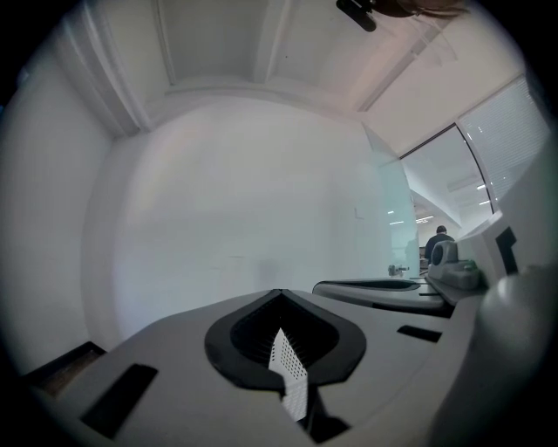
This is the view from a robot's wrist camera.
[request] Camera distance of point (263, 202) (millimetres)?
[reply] 806mm
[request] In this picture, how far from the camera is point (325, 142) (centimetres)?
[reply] 104.0cm
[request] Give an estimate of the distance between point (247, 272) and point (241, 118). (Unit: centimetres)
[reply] 116.6cm
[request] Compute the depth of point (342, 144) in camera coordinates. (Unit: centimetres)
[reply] 109.6cm
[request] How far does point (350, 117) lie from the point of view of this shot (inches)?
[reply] 51.7in
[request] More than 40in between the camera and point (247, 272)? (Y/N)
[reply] N
